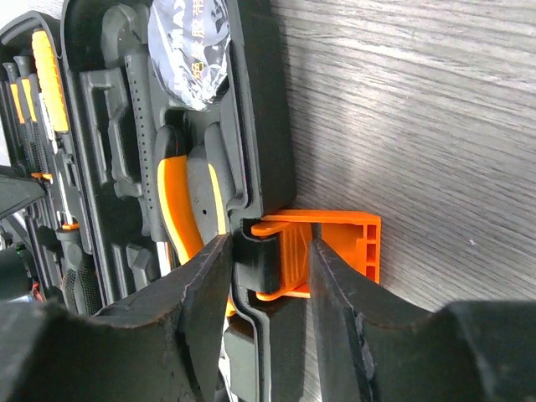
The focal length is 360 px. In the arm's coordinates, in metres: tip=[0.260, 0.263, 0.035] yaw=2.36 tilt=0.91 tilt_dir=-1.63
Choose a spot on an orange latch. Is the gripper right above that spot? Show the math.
Orange latch: at (348, 226)
Where the gripper would land: (268, 243)
Error right in the picture ≈ 0.027 m
Error up in the picture ≈ 0.008 m
Picture right, in the arm's axes = (cos(yaw), sin(yaw)) = (cos(2.36), sin(2.36)) = (-0.710, 0.704)
Picture up, in the arm's axes = (-sin(yaw), cos(yaw)) = (-0.704, -0.710)
Move = error right · picture right + error up · picture up = 0.027 · (-0.710, 0.704) + 0.008 · (-0.704, -0.710) = (-0.025, 0.013) m
Target = tip + move = (0.260, 0.263) + (-0.025, 0.013) = (0.235, 0.276) m
Length of the move = √((-0.025)² + 0.013²) = 0.028 m
Lined up (within 0.02 m)? 0.028 ≥ 0.02, so no
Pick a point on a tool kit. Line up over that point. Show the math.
Tool kit: at (139, 83)
Where the gripper would land: (268, 243)
Error right in the picture ≈ -0.081 m
Error up in the picture ≈ 0.066 m
Picture right, in the arm's axes = (cos(yaw), sin(yaw)) = (cos(2.36), sin(2.36)) = (-0.710, 0.704)
Picture up, in the arm's axes = (-sin(yaw), cos(yaw)) = (-0.704, -0.710)
Move = error right · picture right + error up · picture up = -0.081 · (-0.710, 0.704) + 0.066 · (-0.704, -0.710) = (0.011, -0.104) m
Target = tip + move = (0.260, 0.263) + (0.011, -0.104) = (0.271, 0.159) m
Length of the move = √(0.011² + (-0.104)²) = 0.105 m
Lined up already (within 0.02 m)? 0.105 ≥ 0.02, so no
